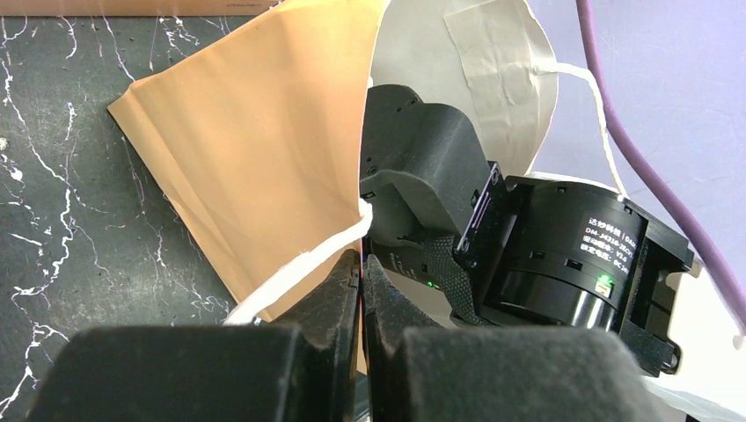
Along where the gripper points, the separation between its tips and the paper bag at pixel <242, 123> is 6.2 centimeters.
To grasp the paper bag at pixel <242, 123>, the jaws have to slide left.
